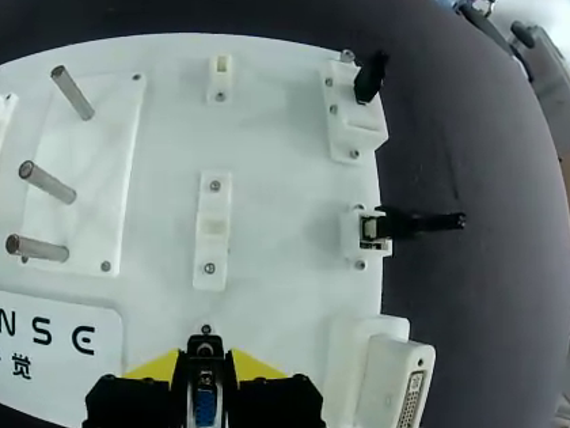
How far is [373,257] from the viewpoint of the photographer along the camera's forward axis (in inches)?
6.11

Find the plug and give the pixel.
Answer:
(202, 408)

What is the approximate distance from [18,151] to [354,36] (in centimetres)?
26.8

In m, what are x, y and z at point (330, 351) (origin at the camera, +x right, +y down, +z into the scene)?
(0.026, 0.068, 0.134)

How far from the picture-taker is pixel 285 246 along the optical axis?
14.4 centimetres

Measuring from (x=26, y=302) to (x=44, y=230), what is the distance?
0.042 m

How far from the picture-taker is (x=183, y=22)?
175mm

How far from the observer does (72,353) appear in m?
0.101

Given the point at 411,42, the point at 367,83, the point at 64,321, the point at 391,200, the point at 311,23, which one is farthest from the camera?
the point at 411,42

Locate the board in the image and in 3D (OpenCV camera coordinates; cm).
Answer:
(274, 286), at (-0.4, 3.5, 13.8)

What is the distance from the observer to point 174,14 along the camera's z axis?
17.5 cm

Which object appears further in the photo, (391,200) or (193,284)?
(391,200)

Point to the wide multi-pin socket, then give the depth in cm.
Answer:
(396, 387), 8.6 cm

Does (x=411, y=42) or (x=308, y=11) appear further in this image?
(x=411, y=42)

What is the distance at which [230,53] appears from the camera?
0.541 feet

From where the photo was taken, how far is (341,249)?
0.496 ft

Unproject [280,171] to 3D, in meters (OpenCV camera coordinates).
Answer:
(-0.002, -0.022, 0.152)

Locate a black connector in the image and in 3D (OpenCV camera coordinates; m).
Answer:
[369,75], at (0.047, -0.071, 0.133)

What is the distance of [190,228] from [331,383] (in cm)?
10.5

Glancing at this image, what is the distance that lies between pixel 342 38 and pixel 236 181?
163 millimetres

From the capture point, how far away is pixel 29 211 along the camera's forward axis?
0.356ft
